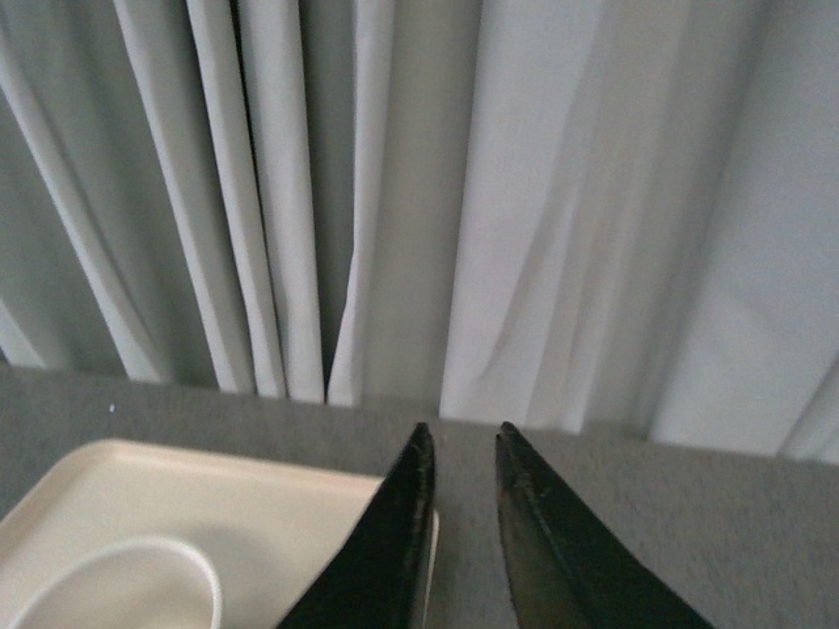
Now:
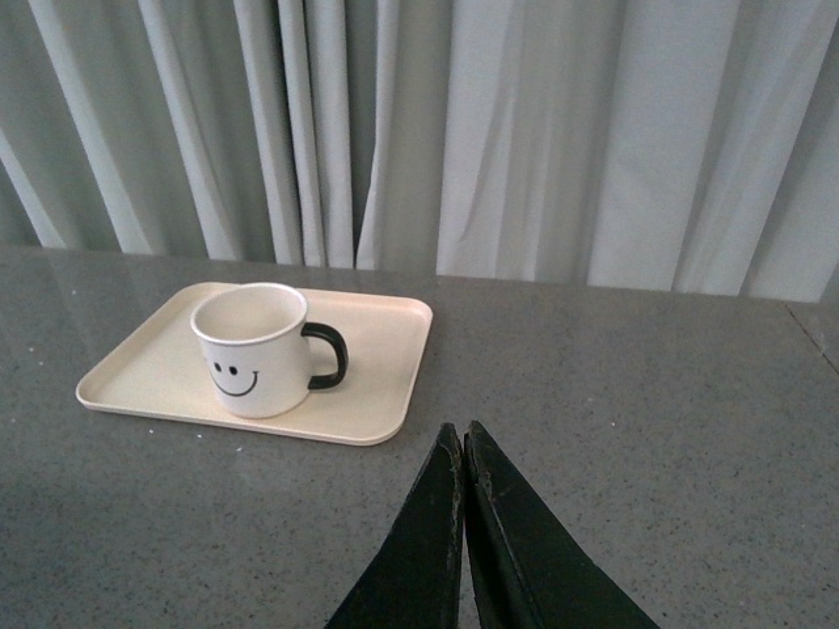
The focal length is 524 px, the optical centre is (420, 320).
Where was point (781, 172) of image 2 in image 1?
out of view
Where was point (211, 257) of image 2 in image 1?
[129, 376]
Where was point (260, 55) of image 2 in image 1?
[172, 120]
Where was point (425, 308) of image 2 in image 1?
hidden
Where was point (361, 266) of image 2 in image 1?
[335, 400]
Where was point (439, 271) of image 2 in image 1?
[445, 414]
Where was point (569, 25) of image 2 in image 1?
[671, 90]
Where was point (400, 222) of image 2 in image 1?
[390, 346]
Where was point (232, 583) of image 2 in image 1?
out of view
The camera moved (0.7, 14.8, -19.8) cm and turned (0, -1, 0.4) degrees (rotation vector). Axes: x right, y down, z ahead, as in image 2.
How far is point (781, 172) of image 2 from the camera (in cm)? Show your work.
Same point in image 1: out of view, so can't triangulate
Depth by eye ≈ 52.1 cm
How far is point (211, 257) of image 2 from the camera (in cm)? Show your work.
Same point in image 1: (129, 376)
Lens distortion: small
Without the rotation = (129, 376) rotated by (0, 1, -0.4) degrees = (141, 377)
Shift in y = 377 − 257 = 120 px
Pixels from centre = 377 − 320 = 57 px
Depth = (focal length × move down − pixels from centre × move ahead) / shift = (524 × 14.8 − 57 × (-19.8)) / 120 = (7755.2 − (-1128.6)) / 120 = 8883.8 / 120 = 74.0 cm
